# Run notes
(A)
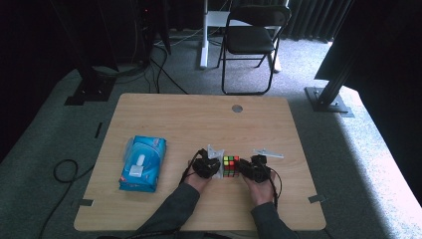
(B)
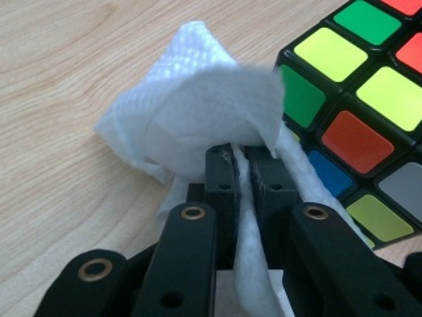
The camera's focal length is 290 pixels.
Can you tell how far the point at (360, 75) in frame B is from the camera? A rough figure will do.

about 7 centimetres

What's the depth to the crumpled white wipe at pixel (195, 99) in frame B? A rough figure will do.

about 8 centimetres

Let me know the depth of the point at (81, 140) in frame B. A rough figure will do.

about 12 centimetres

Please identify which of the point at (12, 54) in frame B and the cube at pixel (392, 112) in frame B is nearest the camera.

the cube at pixel (392, 112) in frame B

